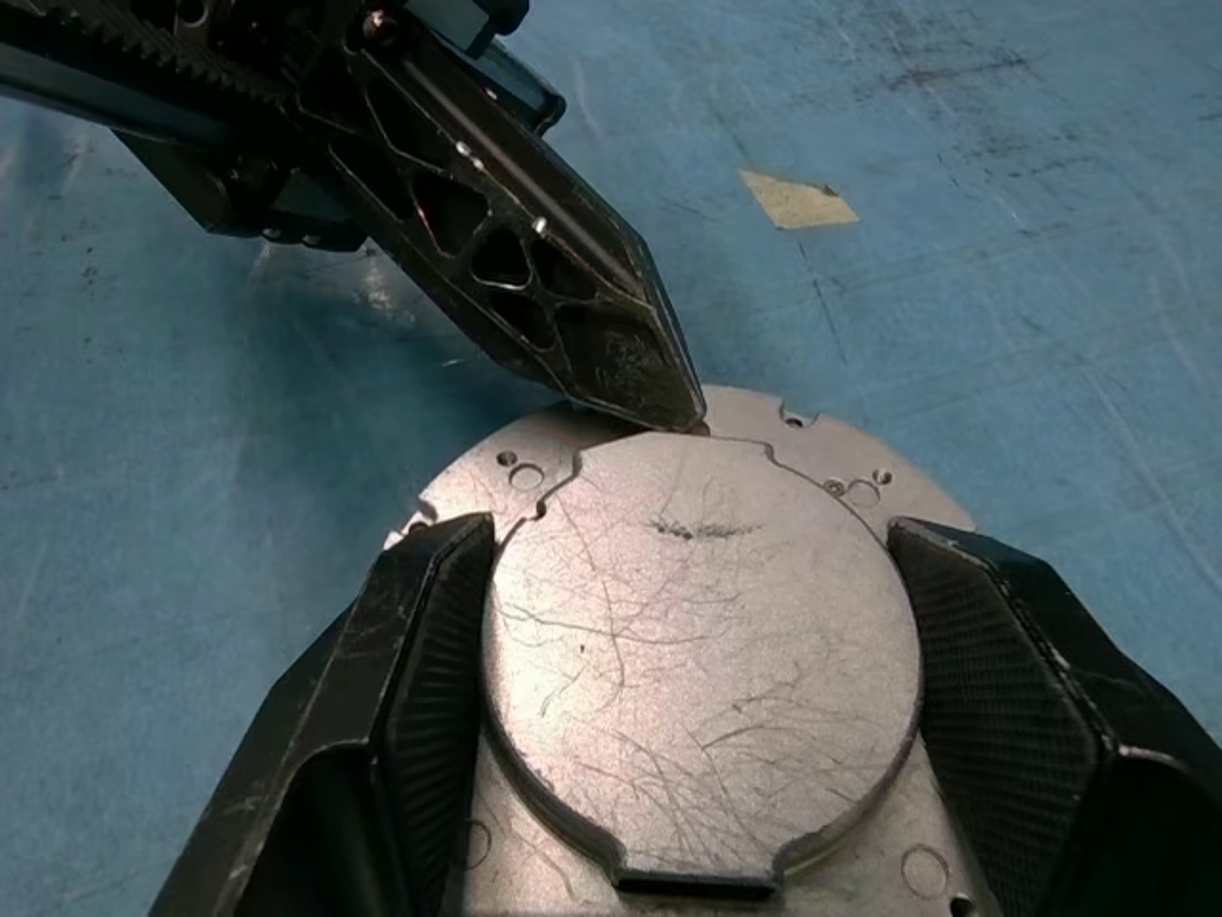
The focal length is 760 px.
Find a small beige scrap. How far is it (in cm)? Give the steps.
Location: (795, 205)
Edges: (754, 197), (856, 215)
Span in the image = sqrt((856 - 754)^2 + (215 - 197)^2) = 104 px
Physical span ≈ 2.7 cm
Depth = focal length * physical span / span in the image = 760 * 2.7 / 104 = 19.7 cm
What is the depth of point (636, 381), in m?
0.106
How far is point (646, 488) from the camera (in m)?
0.098
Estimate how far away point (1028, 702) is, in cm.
6.8
